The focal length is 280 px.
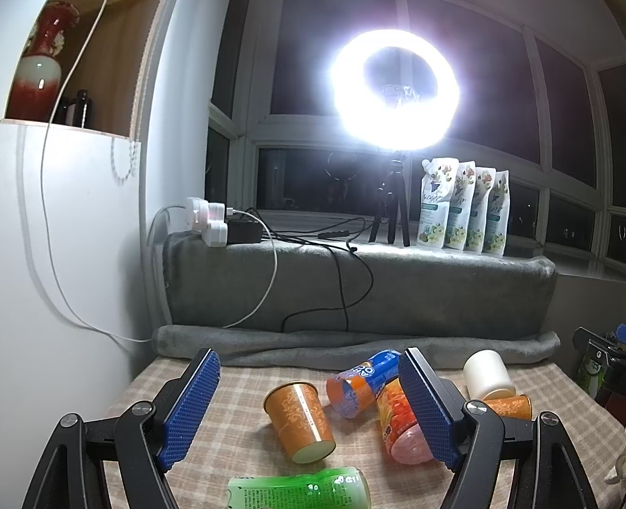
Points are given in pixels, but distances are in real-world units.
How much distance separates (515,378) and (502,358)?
52mm

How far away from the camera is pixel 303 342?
0.459 meters

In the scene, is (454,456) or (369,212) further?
(369,212)

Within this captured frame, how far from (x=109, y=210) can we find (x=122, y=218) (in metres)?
0.040

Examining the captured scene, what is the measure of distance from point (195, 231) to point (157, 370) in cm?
26.3

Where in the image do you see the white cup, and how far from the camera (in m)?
(489, 374), 0.319 m

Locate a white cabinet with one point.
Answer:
[19, 269]

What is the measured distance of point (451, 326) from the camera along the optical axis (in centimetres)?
47.8

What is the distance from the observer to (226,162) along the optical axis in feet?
3.601

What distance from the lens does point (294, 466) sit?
9.65 inches

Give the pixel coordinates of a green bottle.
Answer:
[300,497]

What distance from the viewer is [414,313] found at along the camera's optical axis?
47.4cm

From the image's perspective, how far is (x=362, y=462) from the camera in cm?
25.2

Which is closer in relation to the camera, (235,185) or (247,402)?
(247,402)

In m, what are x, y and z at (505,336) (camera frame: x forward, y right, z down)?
(0.482, 0.420, 0.167)

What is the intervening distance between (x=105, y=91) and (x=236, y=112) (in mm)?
753

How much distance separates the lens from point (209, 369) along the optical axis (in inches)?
4.04

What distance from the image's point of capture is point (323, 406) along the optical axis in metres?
0.355

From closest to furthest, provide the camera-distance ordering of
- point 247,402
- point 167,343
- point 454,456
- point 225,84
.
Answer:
point 454,456, point 247,402, point 167,343, point 225,84

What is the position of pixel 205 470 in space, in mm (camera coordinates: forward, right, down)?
(219, -117, 232)
